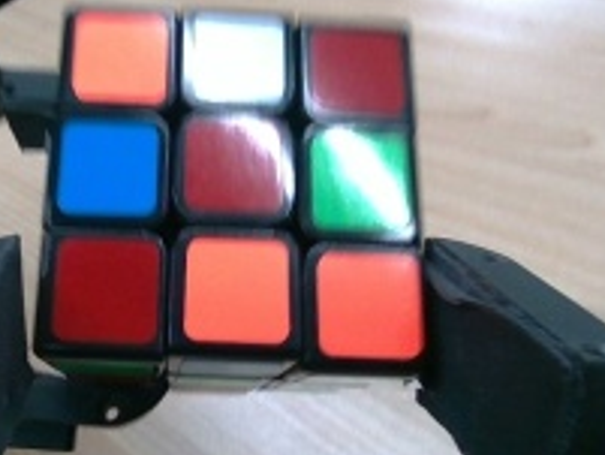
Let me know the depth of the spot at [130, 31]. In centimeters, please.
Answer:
Depth: 10 cm.
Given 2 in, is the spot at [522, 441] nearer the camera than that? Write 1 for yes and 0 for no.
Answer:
0
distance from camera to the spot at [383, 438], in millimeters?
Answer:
Roughly 207 mm.
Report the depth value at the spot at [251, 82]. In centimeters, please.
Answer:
Maybe 10 cm.
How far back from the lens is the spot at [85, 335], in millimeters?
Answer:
About 80 mm from the camera.
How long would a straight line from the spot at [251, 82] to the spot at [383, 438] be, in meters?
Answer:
About 0.14 m.
